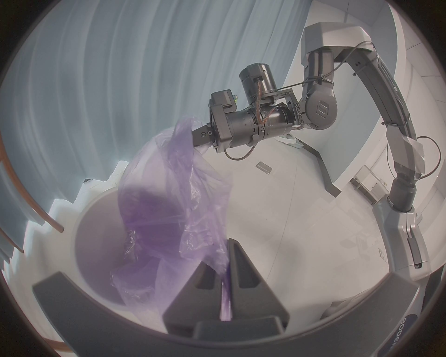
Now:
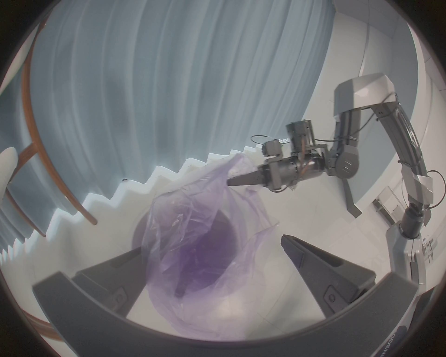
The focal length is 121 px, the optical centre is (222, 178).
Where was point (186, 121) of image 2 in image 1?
[145, 109]
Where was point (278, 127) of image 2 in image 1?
hidden
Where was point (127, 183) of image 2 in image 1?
[89, 183]
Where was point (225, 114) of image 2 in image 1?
[189, 99]
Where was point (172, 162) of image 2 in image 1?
[134, 154]
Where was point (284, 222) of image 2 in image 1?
[260, 207]
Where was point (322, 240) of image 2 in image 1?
[302, 222]
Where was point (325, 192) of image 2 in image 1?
[301, 174]
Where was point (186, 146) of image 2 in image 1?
[149, 136]
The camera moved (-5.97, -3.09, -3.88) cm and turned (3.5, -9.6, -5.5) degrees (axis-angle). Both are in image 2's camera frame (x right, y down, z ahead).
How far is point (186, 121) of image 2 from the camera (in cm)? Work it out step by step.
In image 1: (145, 109)
Lens distortion: too large to triangulate
Depth ≈ 54.7 cm
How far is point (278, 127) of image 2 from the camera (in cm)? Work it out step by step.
In image 1: hidden, so can't triangulate
Depth ≈ 122.0 cm
